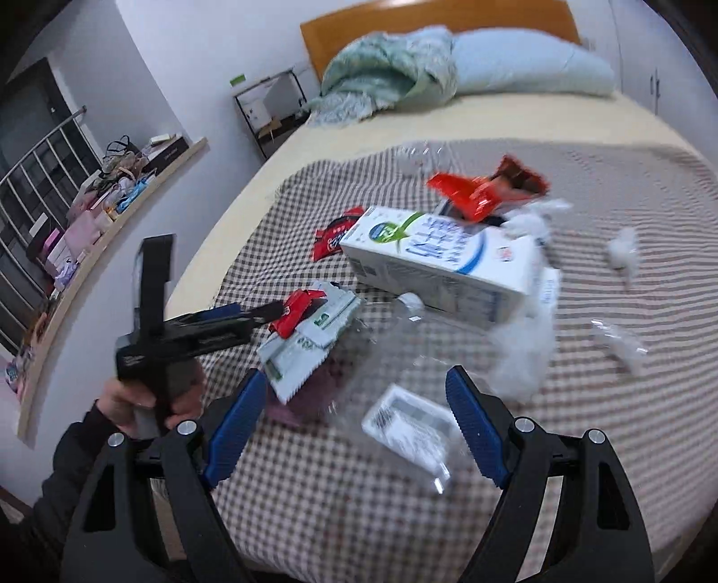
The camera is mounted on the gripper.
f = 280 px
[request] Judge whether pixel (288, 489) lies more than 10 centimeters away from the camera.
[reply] Yes.
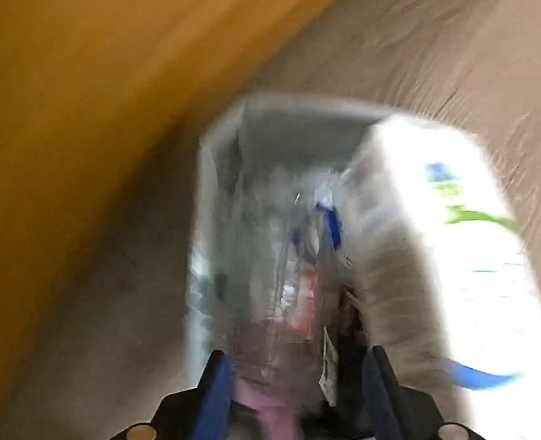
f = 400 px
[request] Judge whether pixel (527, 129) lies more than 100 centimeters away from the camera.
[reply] No.
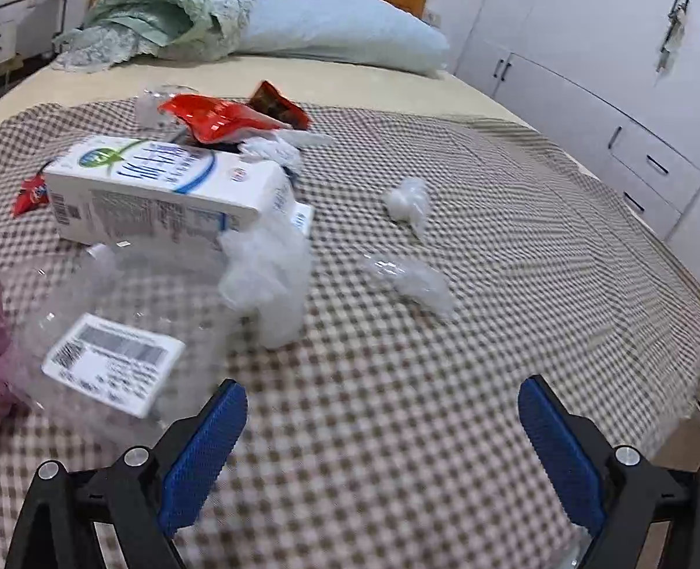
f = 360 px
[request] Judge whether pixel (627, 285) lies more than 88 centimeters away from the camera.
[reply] No.
